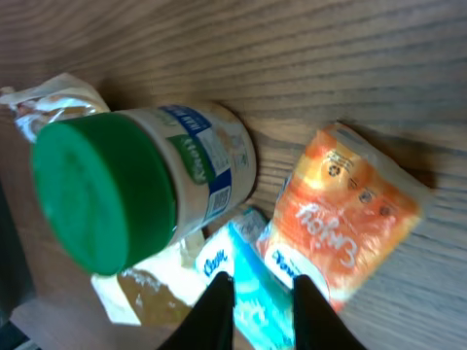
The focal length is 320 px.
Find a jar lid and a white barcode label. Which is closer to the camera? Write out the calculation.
Jar lid: at (102, 176), depth ≈ 10.9 cm
White barcode label: at (219, 197), depth ≈ 14.9 cm
Depths: 10.9 < 14.9
Answer: jar lid
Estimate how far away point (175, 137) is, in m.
0.132
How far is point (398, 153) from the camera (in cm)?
13.6
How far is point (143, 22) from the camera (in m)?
0.196
